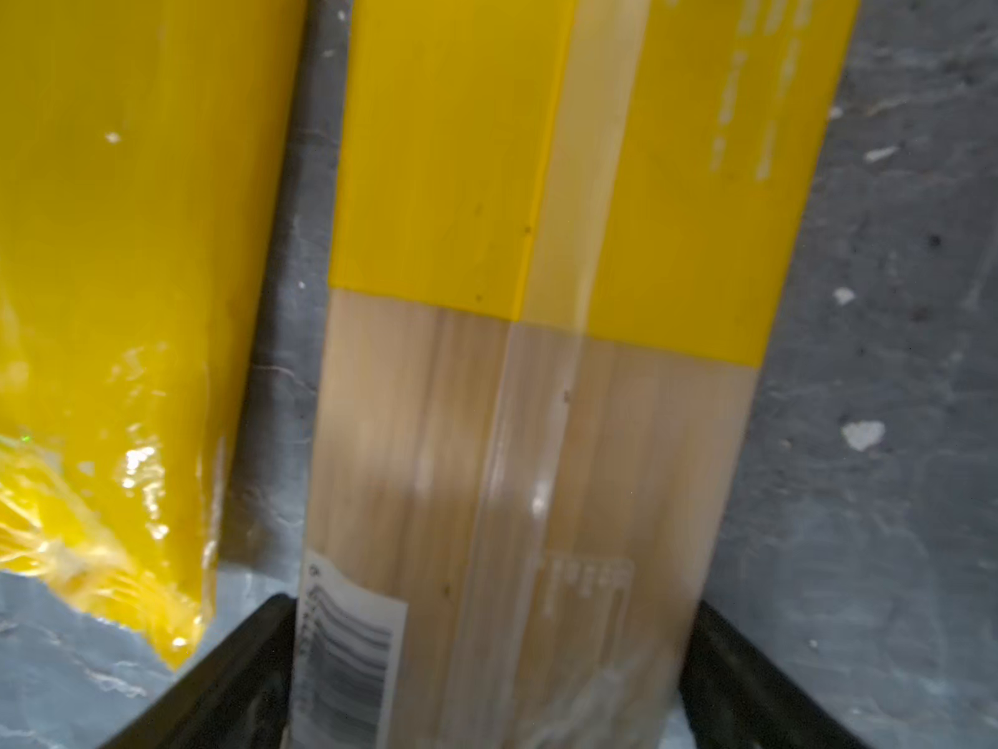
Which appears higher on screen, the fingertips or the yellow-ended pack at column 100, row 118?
The yellow-ended pack at column 100, row 118 is higher in the image.
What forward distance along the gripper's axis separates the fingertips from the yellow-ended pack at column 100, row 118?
The yellow-ended pack at column 100, row 118: 2.0 cm.
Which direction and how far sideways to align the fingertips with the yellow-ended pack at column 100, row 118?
About 6.3 cm to the left.
